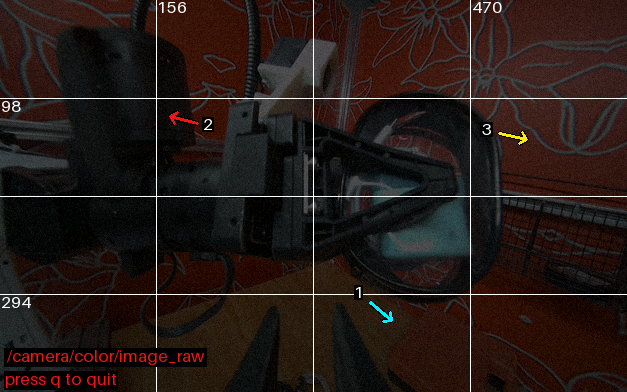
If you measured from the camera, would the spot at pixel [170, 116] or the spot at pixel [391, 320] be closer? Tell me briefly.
Should be the spot at pixel [170, 116].
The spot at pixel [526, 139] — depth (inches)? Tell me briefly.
About 19.4 inches from the camera.
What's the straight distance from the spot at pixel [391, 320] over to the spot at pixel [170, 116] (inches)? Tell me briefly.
Close to 28.9 inches.
